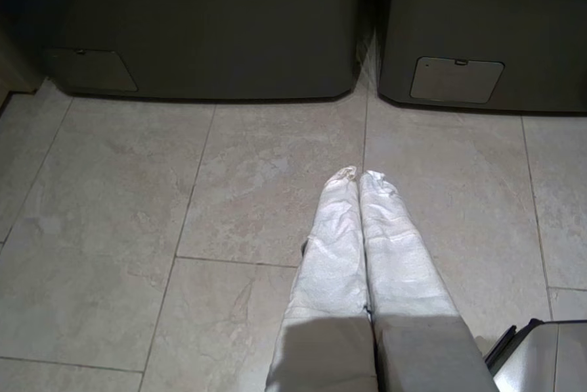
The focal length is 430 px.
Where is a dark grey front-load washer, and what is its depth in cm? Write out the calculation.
Position in the image: (161, 35)
Edge pixels: (14, 35), (355, 35)
Size in pixels = 355 - 14 = 341 px
Actual size ≈ 68.5 cm
Depth = focal length × actual size / size in pixels = 430 × 68.5 / 341 = 86.4 cm
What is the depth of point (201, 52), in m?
0.85
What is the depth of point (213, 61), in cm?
87.0
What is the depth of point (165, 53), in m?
0.86
